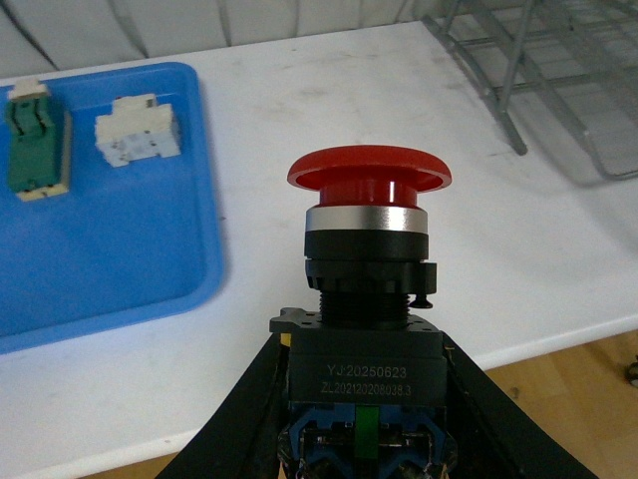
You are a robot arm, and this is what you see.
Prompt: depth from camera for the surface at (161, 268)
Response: 35.9 cm

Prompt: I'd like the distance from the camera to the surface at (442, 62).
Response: 53.1 cm

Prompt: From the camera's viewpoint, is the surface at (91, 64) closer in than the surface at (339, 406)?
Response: No

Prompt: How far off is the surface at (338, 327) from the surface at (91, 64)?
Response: 56.7 cm

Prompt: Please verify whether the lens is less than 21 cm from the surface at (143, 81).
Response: No

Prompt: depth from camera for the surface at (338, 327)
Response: 7.8 cm

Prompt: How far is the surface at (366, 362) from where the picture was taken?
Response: 7.5 cm

